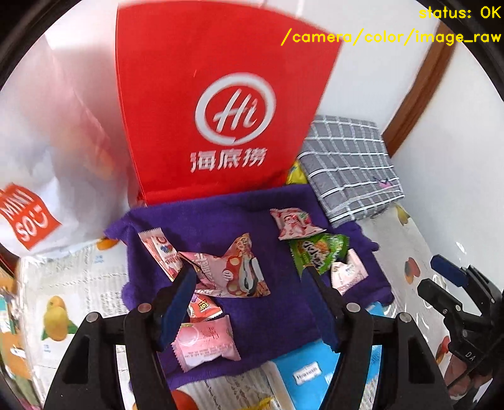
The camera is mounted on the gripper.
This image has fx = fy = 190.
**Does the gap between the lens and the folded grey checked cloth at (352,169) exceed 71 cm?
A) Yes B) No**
B) No

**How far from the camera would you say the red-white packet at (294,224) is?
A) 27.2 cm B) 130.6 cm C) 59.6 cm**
A) 27.2 cm

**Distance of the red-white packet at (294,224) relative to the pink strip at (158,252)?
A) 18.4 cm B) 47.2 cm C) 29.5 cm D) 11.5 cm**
A) 18.4 cm

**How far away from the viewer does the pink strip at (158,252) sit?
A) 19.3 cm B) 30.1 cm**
A) 19.3 cm

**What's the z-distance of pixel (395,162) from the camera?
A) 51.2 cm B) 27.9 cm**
A) 51.2 cm

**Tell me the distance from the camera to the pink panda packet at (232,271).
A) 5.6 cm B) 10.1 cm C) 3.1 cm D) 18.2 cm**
D) 18.2 cm

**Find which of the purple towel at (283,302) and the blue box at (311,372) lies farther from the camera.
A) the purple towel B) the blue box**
A) the purple towel

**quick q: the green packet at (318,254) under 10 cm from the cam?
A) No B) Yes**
A) No

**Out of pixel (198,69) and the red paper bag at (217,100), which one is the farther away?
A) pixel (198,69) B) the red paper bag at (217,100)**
B) the red paper bag at (217,100)

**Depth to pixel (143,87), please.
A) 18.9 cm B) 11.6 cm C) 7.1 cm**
B) 11.6 cm

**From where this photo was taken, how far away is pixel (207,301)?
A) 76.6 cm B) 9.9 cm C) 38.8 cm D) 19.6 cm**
D) 19.6 cm

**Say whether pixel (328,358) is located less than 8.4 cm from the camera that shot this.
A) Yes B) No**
B) No

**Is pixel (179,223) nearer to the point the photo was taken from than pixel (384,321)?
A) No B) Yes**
A) No

